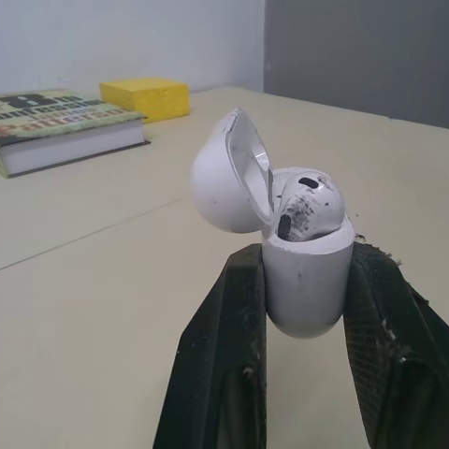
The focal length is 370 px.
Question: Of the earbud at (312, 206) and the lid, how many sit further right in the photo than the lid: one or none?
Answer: one

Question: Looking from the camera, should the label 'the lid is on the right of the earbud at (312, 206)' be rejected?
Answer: yes

